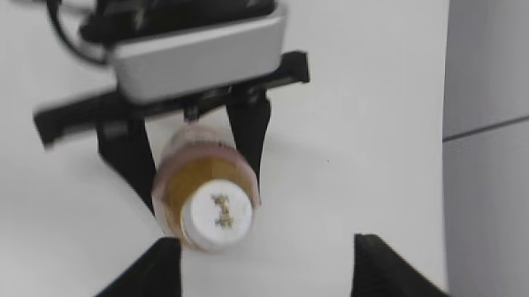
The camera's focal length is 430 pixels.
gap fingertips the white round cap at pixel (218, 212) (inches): 2.9
